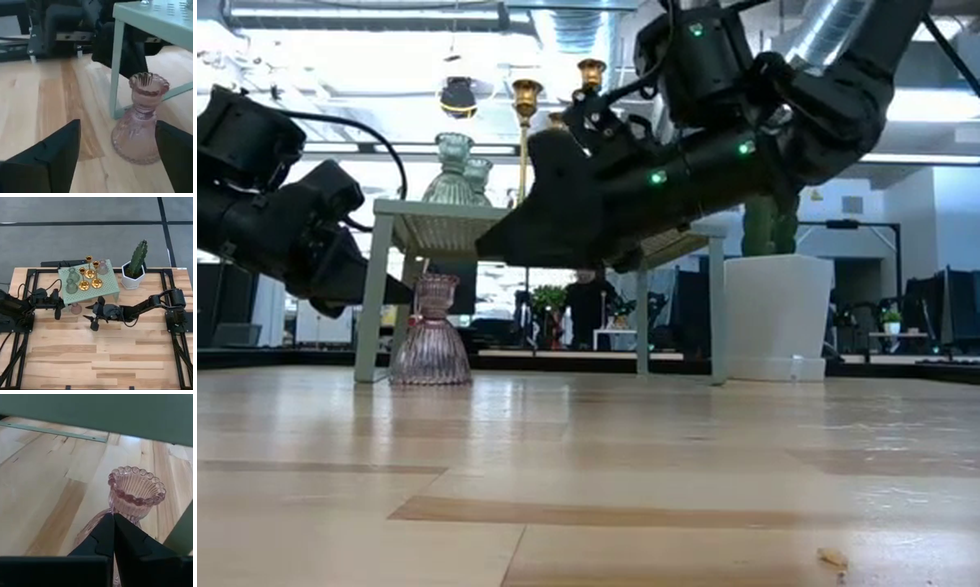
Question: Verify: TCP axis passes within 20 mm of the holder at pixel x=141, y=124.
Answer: no

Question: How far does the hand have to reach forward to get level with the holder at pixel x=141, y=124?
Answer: 69 mm

